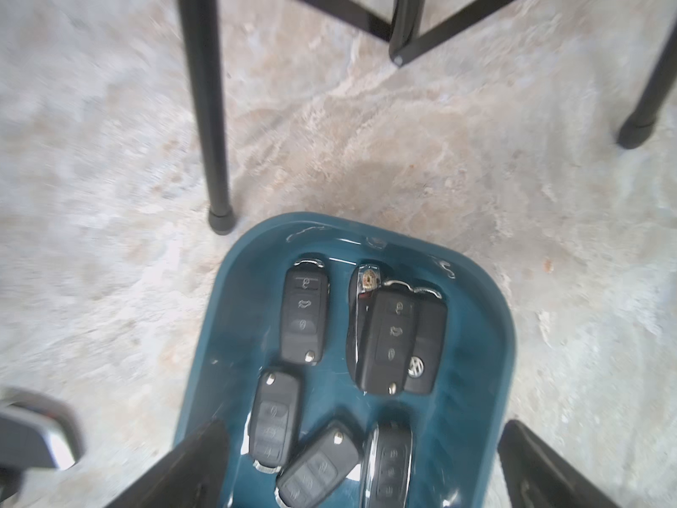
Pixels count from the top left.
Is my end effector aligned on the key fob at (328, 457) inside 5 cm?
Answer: No
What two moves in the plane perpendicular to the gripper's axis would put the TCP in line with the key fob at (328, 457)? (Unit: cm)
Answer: Left by 2.5 cm, down by 11.6 cm
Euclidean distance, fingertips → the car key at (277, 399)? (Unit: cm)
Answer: 13.1 cm
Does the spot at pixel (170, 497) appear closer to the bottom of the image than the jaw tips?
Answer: Yes
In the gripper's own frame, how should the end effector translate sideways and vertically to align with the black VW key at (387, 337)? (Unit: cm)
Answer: Right by 1.5 cm, down by 3.3 cm
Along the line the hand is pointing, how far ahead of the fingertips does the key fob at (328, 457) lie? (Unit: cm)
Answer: 6.2 cm
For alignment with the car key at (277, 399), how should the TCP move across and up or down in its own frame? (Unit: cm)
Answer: Left by 6.2 cm, down by 8.3 cm
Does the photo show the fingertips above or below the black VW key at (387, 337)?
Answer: Below
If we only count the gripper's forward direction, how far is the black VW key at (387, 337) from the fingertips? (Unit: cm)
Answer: 8.2 cm
